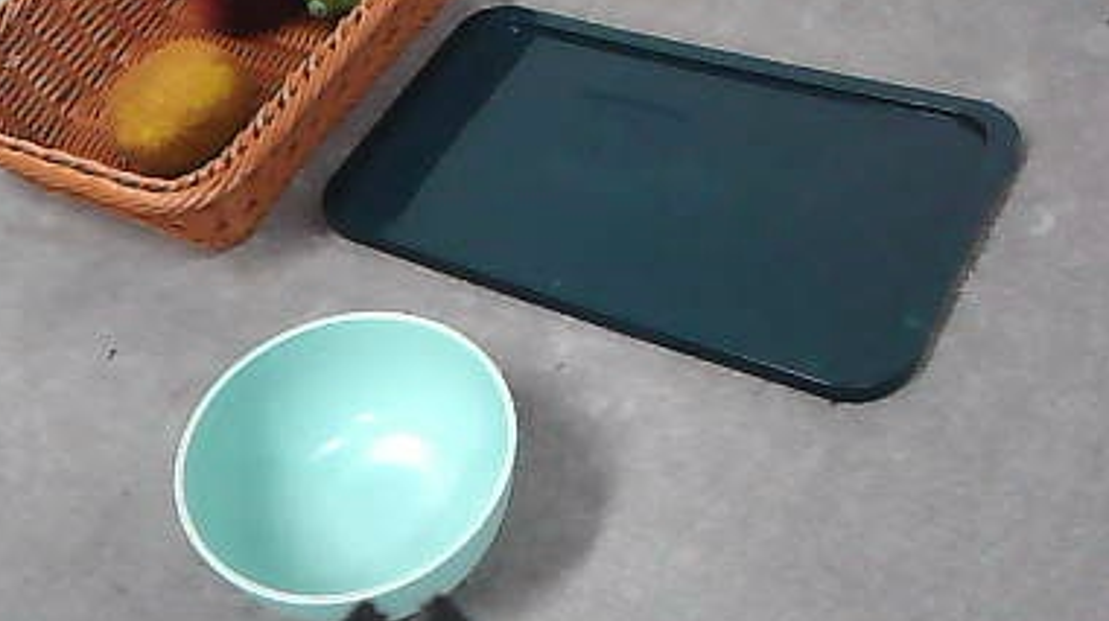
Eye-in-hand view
(1) How long would the dark tray seen at (766,217) be if I held it up to a ruler? [cm] No need to be exact. Tell me briefly.
Solution: 27 centimeters.
(2) Which has the larger depth value, the dark tray seen at (766,217) or the wicker basket seen at (13,97)? Tell me briefly.
Solution: The more distant is the wicker basket.
